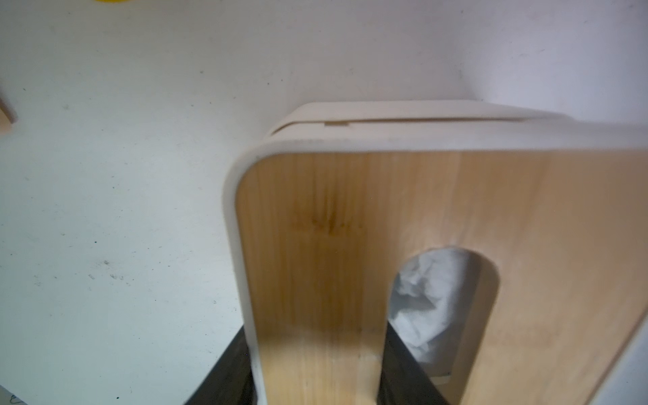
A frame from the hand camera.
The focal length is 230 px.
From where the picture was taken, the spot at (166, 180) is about 161 millimeters away.
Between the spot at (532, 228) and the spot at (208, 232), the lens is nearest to the spot at (532, 228).
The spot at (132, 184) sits 165 millimeters from the camera.
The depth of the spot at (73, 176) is 164 millimeters.
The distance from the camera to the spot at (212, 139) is 147 millimeters.
